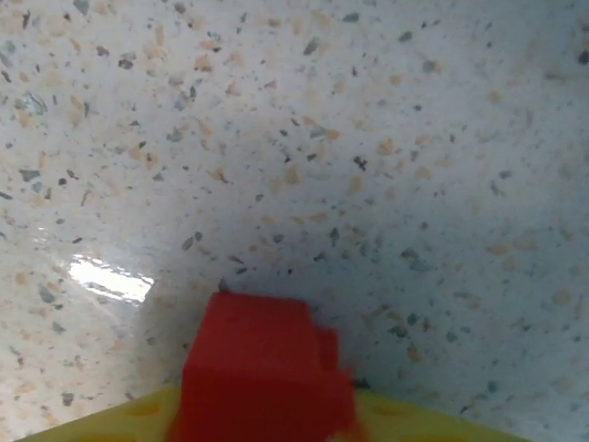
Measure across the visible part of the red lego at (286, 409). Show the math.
Actual size ~ 2.8 cm
Edges: (182, 398), (353, 417)
Apparent size = sqrt((353 - 182)**2 + (417 - 398)**2) = 172 px
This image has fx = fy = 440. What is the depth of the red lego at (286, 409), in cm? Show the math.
Depth = focal length * actual size / apparent size = 440 * 2.8 / 172 = 7.2 cm
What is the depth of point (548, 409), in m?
0.087
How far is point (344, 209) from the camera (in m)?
0.082
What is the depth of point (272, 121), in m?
0.080
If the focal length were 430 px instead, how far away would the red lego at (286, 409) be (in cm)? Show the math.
Depth = focal length * actual size / apparent size = 430 * 2.8 / 172 = 7.0 cm
